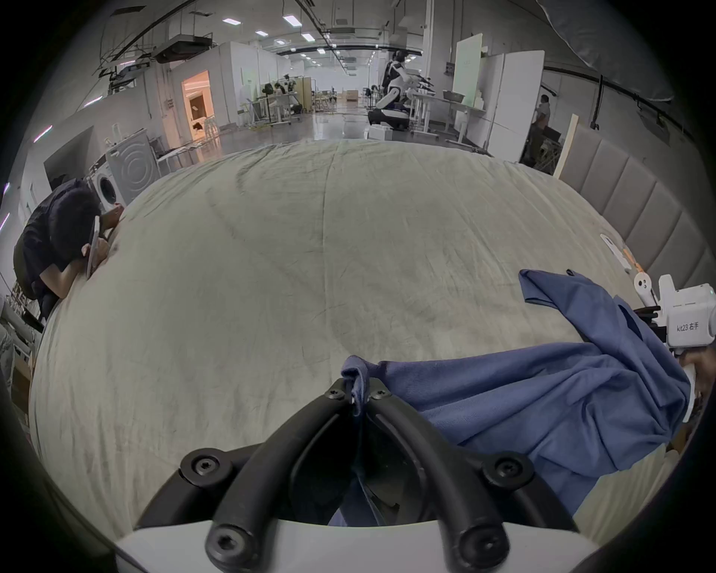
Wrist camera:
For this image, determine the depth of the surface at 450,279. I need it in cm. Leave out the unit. 21.3
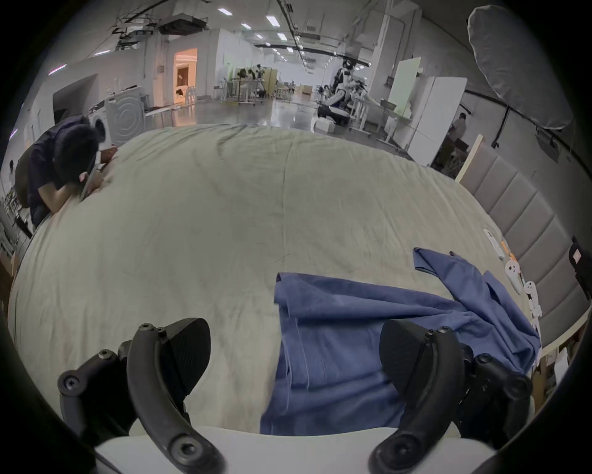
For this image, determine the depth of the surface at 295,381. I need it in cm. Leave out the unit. 12.9
